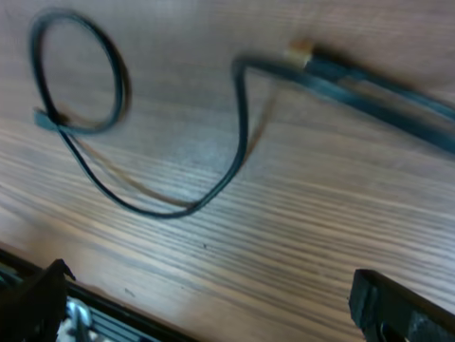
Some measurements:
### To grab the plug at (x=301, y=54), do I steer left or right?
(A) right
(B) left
(A) right

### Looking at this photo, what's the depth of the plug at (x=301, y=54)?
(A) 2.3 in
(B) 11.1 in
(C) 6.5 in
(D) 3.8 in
(C) 6.5 in

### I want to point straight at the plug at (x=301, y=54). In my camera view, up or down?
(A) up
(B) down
(A) up

